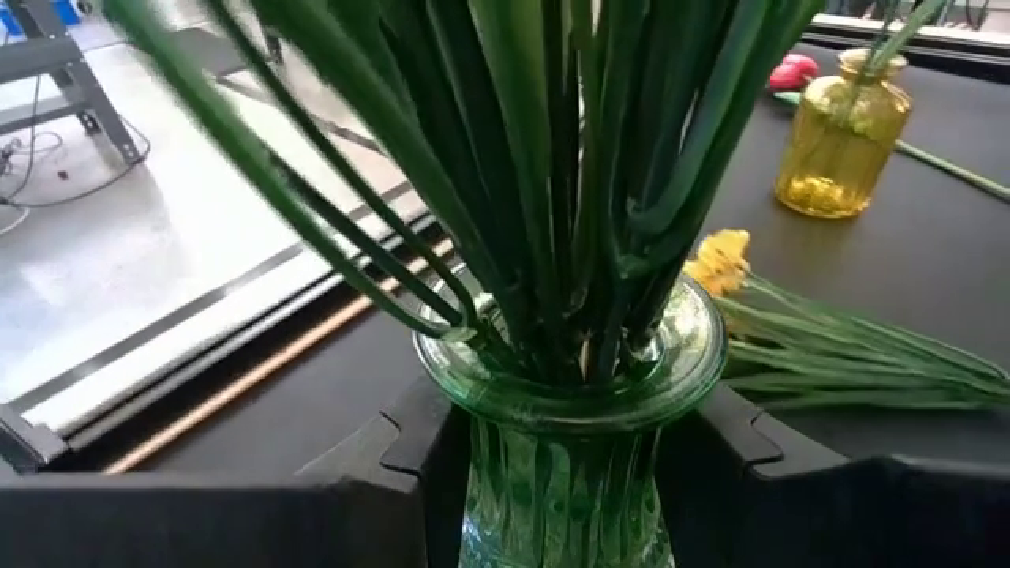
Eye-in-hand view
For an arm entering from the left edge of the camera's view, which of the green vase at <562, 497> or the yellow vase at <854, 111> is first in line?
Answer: The green vase
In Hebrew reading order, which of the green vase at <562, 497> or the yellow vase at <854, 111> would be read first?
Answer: The yellow vase
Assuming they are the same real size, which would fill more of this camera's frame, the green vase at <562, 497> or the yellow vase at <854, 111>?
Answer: The green vase
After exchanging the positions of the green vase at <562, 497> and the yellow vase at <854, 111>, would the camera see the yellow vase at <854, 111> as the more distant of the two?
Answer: No
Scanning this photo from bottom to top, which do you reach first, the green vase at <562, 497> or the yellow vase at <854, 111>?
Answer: The green vase
